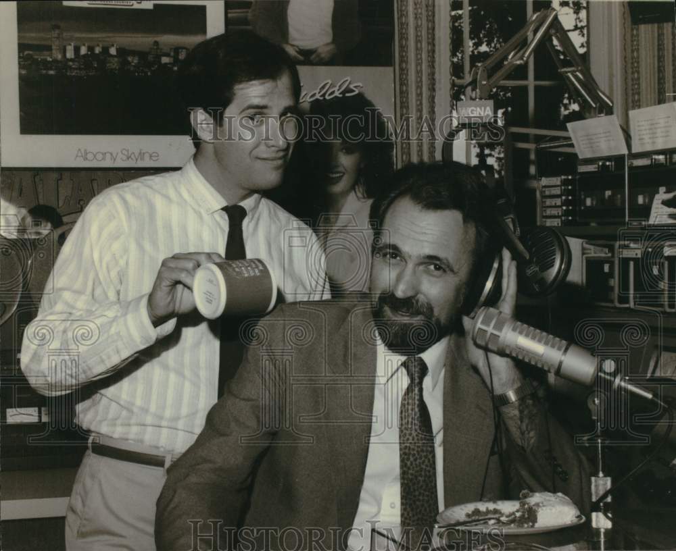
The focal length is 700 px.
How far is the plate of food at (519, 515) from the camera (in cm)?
114.9
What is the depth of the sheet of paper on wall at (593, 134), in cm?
182.2
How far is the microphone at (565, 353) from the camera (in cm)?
131.0
